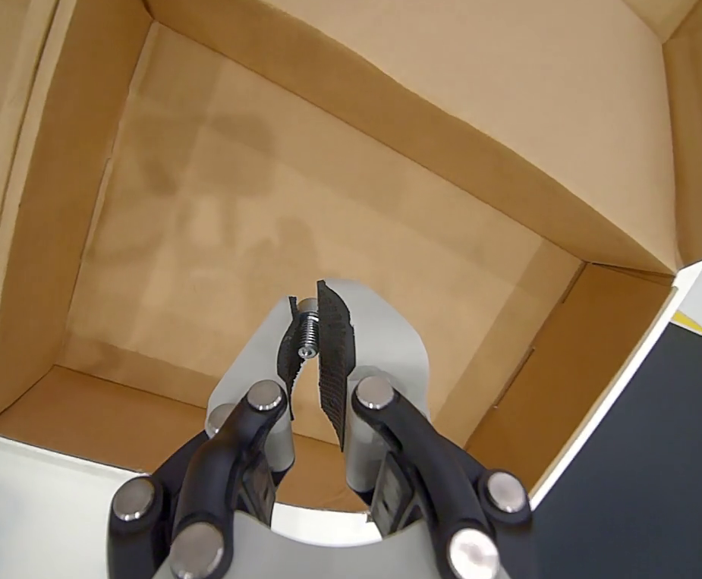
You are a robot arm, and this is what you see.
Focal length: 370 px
Looking through the camera, point [191, 178] is about 20.0 centimetres away.
Point [219, 11] is at a depth of 14.6 centimetres.
Between point [124, 12] and point [52, 379], the distance is 19.3 centimetres.
